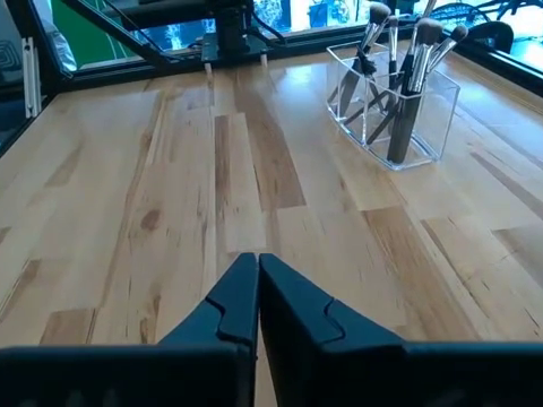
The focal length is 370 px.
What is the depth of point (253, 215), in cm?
34.2
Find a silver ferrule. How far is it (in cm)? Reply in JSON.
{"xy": [422, 54], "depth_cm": 34.6}
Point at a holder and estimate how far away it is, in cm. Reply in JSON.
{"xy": [395, 123], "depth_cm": 36.4}
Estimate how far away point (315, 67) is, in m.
0.63
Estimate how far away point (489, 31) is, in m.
0.56
